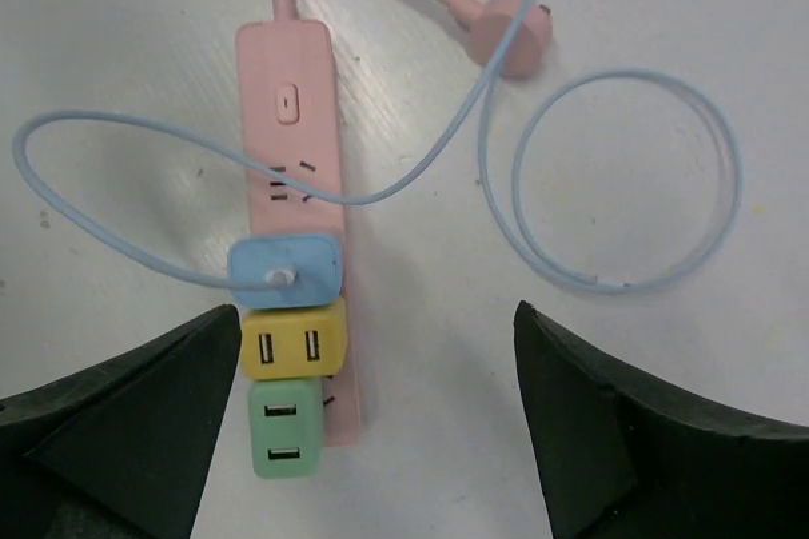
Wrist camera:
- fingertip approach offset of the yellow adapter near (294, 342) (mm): 21
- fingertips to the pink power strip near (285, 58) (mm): 145
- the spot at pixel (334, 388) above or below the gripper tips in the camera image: below
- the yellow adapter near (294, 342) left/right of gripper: left
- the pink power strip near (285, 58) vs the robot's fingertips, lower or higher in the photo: higher
